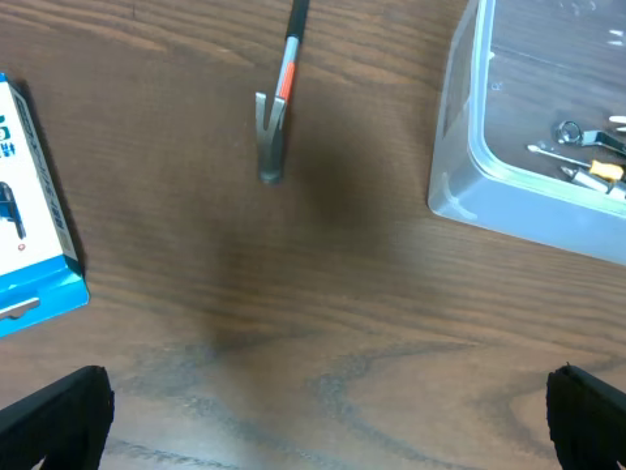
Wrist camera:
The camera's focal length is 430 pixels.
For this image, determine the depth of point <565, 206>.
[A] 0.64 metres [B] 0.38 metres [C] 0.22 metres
[C]

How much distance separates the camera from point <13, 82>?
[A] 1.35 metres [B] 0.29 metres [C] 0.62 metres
[B]

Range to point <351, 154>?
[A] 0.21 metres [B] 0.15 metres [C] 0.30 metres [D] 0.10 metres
[C]

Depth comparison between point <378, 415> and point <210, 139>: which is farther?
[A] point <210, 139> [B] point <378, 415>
[A]

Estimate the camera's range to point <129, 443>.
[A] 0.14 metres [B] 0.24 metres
[B]

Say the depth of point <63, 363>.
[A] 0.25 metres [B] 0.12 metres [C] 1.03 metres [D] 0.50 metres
[A]

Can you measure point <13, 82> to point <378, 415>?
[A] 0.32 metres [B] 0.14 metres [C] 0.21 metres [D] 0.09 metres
[A]

